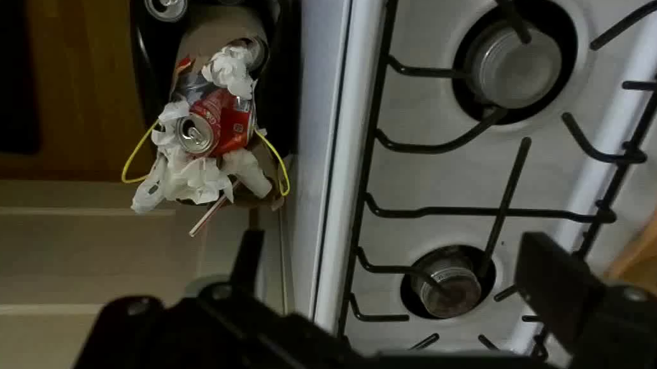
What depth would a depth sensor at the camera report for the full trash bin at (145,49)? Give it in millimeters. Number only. 644
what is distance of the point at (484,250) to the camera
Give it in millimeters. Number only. 472
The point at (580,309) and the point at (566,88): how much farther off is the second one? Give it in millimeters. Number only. 269
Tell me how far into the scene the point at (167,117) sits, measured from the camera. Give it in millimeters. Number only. 568
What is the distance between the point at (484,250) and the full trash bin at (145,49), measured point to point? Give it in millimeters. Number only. 512
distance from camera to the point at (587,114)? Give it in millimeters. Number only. 413
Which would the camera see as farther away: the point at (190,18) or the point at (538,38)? point at (190,18)
